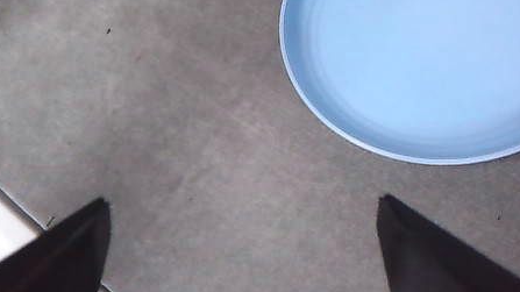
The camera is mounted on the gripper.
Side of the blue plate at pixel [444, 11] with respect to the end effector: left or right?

right

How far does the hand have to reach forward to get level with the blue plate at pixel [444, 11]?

24.0 centimeters

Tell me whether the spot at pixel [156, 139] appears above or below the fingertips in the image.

above

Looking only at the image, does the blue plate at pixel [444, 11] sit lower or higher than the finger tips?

higher

